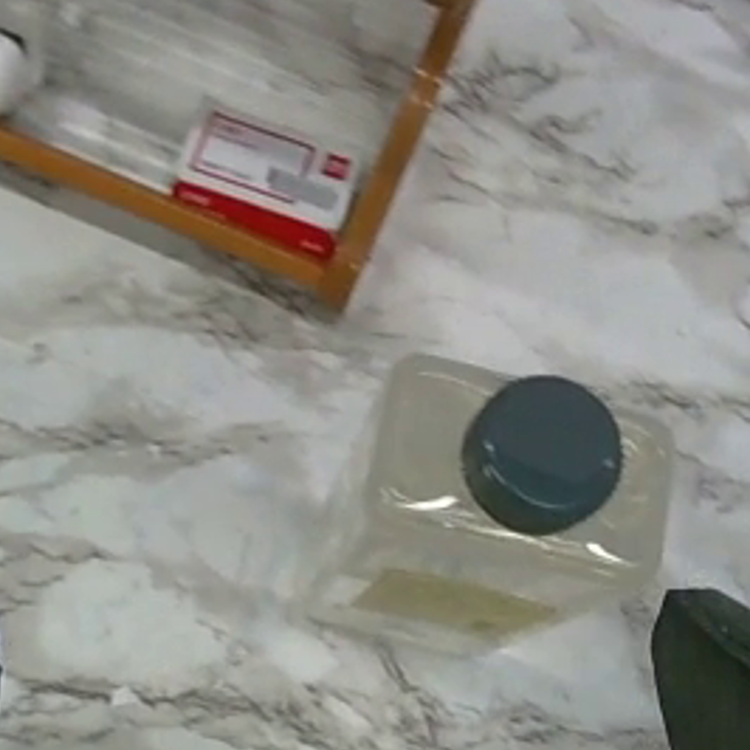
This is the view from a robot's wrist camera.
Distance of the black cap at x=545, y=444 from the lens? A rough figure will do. 25 centimetres
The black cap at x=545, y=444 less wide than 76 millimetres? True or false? True
